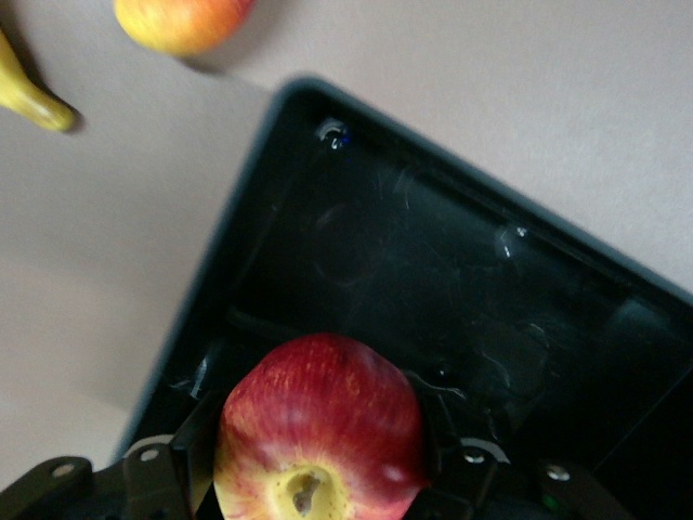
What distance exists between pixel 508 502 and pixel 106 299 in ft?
0.912

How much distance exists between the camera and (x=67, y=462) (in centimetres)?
10.3

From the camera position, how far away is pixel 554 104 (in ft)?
0.775

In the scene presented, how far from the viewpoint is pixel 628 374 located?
29.0 cm

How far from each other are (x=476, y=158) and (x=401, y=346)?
0.431 feet

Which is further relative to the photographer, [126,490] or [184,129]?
[184,129]

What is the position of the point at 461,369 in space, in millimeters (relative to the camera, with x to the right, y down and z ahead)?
(78, 74, 292)

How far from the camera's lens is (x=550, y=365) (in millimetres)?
289

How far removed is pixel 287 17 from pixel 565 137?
17.1cm

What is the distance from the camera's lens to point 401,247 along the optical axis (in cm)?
26.6

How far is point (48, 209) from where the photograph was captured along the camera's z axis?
266mm

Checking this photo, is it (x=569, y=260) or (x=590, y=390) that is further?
(x=590, y=390)

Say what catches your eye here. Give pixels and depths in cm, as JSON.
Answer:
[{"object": "box floor", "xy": [455, 282], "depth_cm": 27.1}, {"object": "apple", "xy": [319, 428], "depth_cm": 12.8}]

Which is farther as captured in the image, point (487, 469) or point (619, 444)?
point (619, 444)

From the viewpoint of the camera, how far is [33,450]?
1.087ft

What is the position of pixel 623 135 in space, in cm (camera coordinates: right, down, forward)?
(15.8, -7.4, 24.1)

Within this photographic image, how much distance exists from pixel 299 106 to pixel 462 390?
0.225 meters

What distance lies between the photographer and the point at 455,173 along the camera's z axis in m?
0.211
